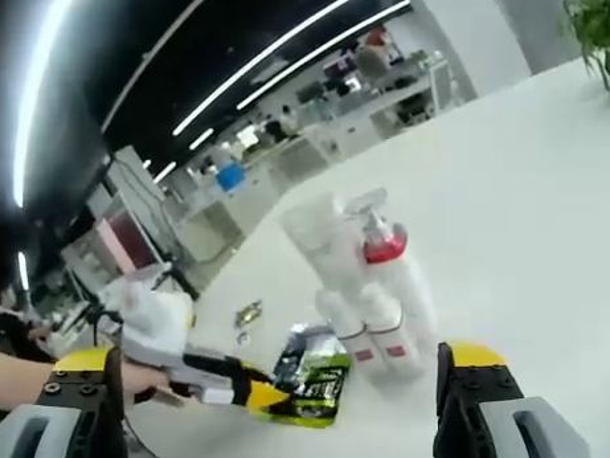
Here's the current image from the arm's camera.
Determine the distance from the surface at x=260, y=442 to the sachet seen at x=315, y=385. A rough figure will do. 0.1m
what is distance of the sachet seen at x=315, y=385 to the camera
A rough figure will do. 0.3m
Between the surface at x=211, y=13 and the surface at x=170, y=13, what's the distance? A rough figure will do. 0.8m
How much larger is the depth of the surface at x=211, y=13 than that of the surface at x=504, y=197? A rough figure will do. 2.2m
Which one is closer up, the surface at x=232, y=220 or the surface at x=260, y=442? the surface at x=260, y=442
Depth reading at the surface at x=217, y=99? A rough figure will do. 4.4m
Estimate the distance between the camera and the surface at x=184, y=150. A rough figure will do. 4.7m
